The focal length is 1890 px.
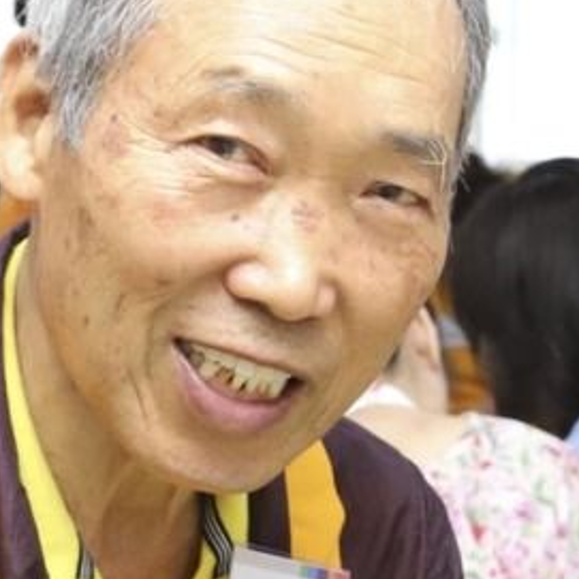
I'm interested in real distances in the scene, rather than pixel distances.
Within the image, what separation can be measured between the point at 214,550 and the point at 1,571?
164 mm

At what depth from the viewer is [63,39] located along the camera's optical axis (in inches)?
36.7

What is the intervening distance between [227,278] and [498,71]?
6578 millimetres

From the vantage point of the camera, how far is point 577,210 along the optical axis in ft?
7.55

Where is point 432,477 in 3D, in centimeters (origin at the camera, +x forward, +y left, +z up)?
(204, -15, -20)

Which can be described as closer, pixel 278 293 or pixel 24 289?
pixel 278 293

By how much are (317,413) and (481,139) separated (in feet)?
20.6

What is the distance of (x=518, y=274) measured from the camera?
7.57 ft

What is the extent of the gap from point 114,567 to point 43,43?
0.96 feet

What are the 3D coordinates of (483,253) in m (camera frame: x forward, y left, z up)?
(2.33, -0.24, 0.04)

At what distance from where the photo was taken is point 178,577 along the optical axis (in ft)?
3.54

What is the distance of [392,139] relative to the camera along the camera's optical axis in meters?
0.89

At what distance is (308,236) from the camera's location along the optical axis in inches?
34.6

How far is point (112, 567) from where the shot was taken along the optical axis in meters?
1.04

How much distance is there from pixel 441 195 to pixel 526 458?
1.14 m

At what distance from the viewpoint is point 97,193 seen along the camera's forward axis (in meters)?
0.90

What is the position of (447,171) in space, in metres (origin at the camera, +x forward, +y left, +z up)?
(0.94, -0.08, 0.06)

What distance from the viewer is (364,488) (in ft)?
3.73

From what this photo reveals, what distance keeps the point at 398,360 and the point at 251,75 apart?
165 cm
